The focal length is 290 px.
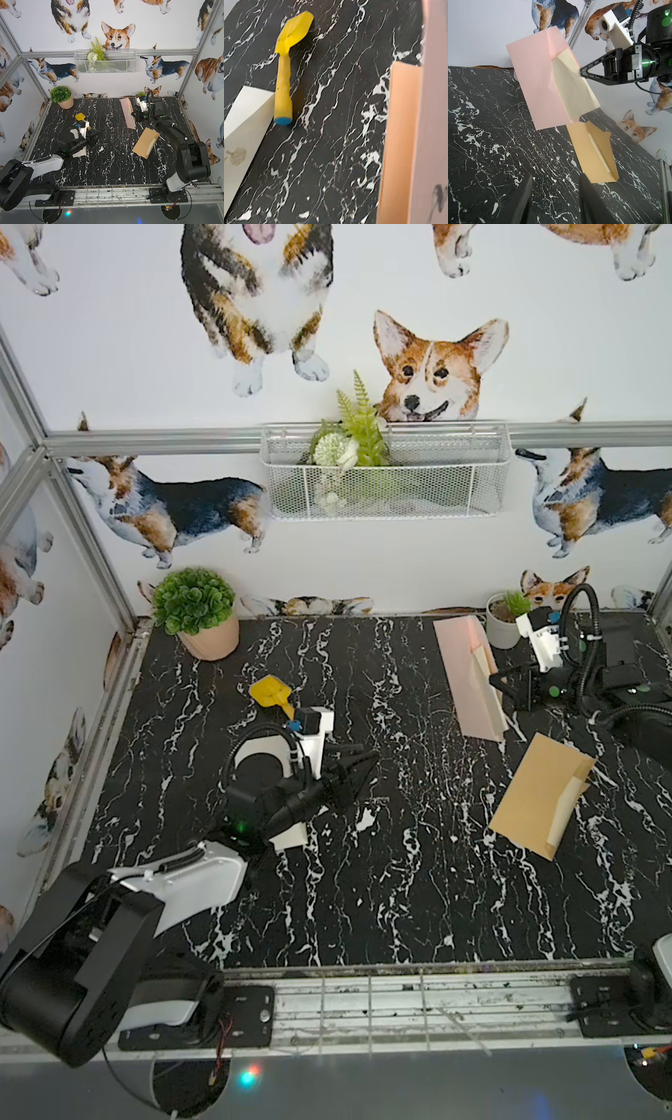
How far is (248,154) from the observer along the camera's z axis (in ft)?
1.482

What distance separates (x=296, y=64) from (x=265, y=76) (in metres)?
0.069

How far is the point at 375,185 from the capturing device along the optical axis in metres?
0.324

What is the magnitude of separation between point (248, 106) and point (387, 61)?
0.253 metres

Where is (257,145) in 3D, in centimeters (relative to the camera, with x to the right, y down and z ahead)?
(-11.3, 4.3, 45.8)

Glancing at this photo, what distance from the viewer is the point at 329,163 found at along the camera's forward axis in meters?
0.373

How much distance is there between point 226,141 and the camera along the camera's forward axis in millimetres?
431

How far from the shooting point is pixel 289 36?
1.563 ft

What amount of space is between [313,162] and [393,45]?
17.9 centimetres

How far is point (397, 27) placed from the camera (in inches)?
15.29

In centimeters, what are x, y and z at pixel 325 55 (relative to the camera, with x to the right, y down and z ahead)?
(-1.5, -8.4, 45.4)

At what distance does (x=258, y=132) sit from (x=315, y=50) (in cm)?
14.6

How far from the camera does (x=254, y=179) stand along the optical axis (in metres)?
0.441

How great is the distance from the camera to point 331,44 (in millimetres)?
456

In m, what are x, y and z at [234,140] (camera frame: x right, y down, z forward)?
(-0.138, 0.034, 0.436)

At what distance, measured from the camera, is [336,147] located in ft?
1.232

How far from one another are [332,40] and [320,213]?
9.48 inches

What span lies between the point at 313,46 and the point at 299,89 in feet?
0.240
